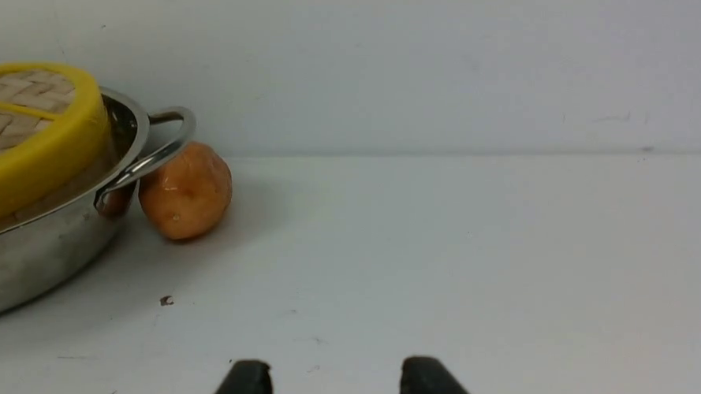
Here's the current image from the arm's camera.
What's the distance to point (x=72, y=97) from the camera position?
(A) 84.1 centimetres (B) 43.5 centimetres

(B) 43.5 centimetres

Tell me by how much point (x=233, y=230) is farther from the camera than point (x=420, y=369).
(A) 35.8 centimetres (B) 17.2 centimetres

(A) 35.8 centimetres

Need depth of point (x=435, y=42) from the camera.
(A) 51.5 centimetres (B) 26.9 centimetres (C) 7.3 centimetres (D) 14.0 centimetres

(A) 51.5 centimetres

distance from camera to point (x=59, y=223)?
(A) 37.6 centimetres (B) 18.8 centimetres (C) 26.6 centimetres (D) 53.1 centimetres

(A) 37.6 centimetres

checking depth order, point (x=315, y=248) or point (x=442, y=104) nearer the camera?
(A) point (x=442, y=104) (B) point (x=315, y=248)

(B) point (x=315, y=248)

